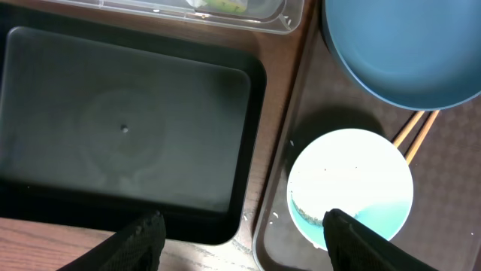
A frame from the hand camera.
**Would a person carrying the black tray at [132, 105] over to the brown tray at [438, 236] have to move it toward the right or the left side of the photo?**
right

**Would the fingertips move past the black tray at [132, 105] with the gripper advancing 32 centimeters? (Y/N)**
Y

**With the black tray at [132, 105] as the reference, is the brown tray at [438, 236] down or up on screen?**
down

